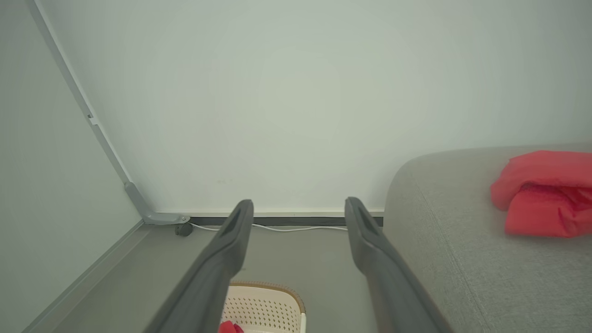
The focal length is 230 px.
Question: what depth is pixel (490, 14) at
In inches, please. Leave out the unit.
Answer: 18.4

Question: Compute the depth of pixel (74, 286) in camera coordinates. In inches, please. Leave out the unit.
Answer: 27.5

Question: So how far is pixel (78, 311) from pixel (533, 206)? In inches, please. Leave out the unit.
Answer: 44.2

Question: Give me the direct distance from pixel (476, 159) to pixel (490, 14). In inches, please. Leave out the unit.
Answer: 13.2

